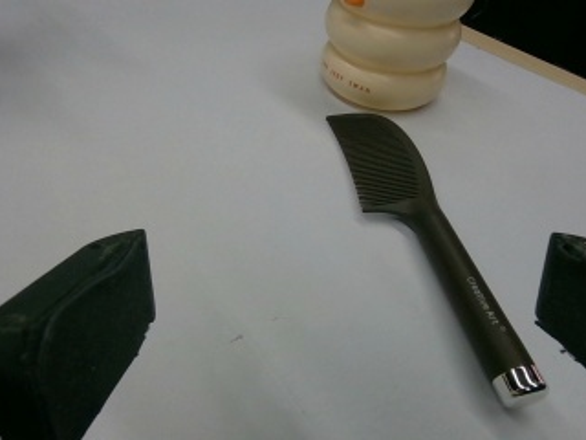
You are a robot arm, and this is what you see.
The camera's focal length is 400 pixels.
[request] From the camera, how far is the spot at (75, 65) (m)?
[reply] It's roughly 0.328 m from the lens.
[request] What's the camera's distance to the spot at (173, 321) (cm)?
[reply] Somewhere near 17.8 cm.
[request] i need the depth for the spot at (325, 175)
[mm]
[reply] I'd say 252 mm.
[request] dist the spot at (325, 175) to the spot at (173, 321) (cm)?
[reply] roughly 12.7 cm
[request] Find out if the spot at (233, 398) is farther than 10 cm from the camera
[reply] Yes
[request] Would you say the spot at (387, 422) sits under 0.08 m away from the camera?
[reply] No
